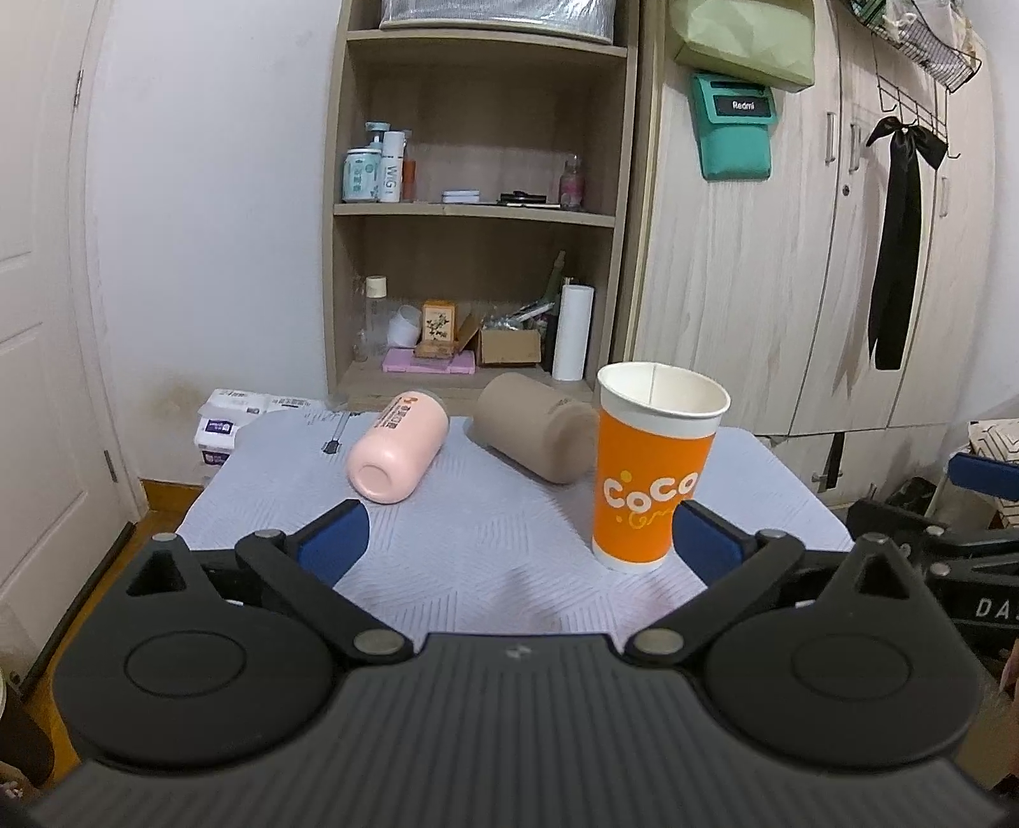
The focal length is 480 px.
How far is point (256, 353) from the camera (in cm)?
109.0
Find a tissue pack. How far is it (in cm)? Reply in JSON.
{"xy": [220, 430], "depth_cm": 86.2}
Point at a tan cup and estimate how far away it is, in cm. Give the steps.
Position in the image: (539, 427)
Endpoints: (520, 464), (556, 389)
Apparent size = √((556 − 520)² + (464 − 389)²) = 83 px
Actual size ≈ 7.2 cm
Depth = focal length × actual size / apparent size = 480 × 7.2 / 83 = 41.6 cm
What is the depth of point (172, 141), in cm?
83.5
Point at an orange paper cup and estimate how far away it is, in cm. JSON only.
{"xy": [653, 472], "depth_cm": 27.4}
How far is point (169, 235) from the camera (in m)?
0.931
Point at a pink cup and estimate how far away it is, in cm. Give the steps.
Position in the image: (399, 446)
Endpoints: (372, 425), (427, 470)
Apparent size = √((427 − 372)² + (470 − 425)²) = 71 px
Actual size ≈ 5.7 cm
Depth = focal length × actual size / apparent size = 480 × 5.7 / 71 = 38.5 cm
